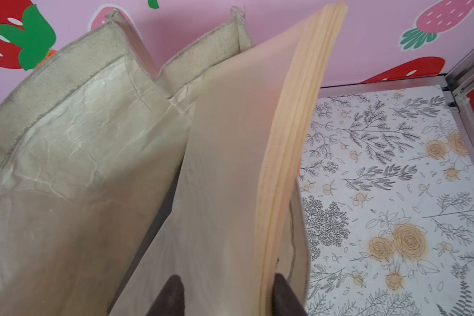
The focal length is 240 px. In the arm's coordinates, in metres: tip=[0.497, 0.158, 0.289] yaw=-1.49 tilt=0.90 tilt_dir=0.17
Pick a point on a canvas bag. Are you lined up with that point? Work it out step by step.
Canvas bag: at (50, 197)
Going straight down, the gripper lands at: (245, 278)
Gap right in the picture ≈ -0.196 m
Gap up in the picture ≈ 0.071 m
Picture right, in the arm's axes = (cos(yaw), sin(yaw)) = (cos(-1.49), sin(-1.49)) = (0.081, -0.997)
Picture up, in the arm's axes = (-sin(yaw), cos(yaw)) = (0.997, 0.081)
Move = gap right × picture right + gap up × picture up = -0.196 × (0.081, -0.997) + 0.071 × (0.997, 0.081) = (0.055, 0.201) m
New position = tip + move = (0.497, 0.158) + (0.055, 0.201) = (0.552, 0.359) m
Length of the move = √(0.055² + 0.201²) = 0.208 m
Lined up (within 0.02 m)? 0.208 ≥ 0.02, so no
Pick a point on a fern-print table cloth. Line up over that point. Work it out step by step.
Fern-print table cloth: at (420, 302)
Going straight down, the gripper lands at: (245, 278)
Gap right in the picture ≈ 0.223 m
Gap up in the picture ≈ -0.024 m
Picture right, in the arm's axes = (cos(yaw), sin(yaw)) = (cos(-1.49), sin(-1.49)) = (0.081, -0.997)
Picture up, in the arm's axes = (-sin(yaw), cos(yaw)) = (0.997, 0.081)
Move = gap right × picture right + gap up × picture up = 0.223 × (0.081, -0.997) + (-0.024) × (0.997, 0.081) = (-0.006, -0.224) m
New position = tip + move = (0.497, 0.158) + (-0.006, -0.224) = (0.491, -0.066) m
Length of the move = √((-0.006)² + (-0.224)²) = 0.224 m
Already lined up (within 0.02 m)? 0.224 ≥ 0.02, so no
